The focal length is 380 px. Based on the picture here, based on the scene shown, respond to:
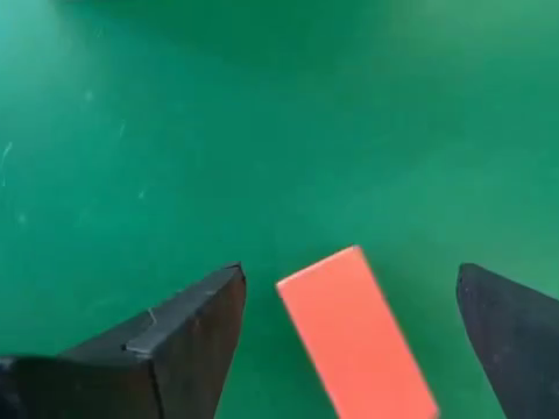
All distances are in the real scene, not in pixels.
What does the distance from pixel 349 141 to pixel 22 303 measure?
144 mm

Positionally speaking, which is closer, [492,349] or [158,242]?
[492,349]

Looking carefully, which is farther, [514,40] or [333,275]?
[514,40]

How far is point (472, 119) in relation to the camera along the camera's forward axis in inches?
6.24

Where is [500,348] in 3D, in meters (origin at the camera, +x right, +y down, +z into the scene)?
(0.050, 0.032, 0.080)

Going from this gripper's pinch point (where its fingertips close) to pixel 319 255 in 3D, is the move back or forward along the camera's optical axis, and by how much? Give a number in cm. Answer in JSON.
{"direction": "forward", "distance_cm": 4.5}

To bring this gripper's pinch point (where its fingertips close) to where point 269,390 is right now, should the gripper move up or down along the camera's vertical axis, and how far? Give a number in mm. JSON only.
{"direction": "down", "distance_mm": 50}

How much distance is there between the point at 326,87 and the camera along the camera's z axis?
6.38 inches

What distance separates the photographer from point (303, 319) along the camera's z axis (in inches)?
4.63

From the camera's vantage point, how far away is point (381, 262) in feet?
0.497

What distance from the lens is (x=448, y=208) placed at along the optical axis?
0.504ft

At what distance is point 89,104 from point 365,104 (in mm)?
115

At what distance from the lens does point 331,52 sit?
16.4cm

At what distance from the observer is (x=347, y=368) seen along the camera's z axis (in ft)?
0.377

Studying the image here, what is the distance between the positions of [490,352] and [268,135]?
0.373 ft

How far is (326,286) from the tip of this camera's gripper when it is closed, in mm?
14

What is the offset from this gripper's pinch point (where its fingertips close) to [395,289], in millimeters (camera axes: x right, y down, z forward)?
(26, 13, 42)

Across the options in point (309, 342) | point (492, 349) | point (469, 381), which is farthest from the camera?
point (469, 381)

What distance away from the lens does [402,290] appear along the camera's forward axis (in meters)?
0.149

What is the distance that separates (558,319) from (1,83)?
0.207 m

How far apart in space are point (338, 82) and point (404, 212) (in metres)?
0.063

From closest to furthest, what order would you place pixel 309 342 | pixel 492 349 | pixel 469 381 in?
pixel 492 349, pixel 309 342, pixel 469 381

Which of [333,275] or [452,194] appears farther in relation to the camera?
[452,194]

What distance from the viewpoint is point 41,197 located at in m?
0.159

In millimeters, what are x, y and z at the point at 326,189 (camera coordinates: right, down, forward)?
(20, -8, 156)

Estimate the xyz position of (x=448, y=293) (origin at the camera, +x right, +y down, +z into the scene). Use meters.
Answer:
(0.070, 0.035, 0.149)
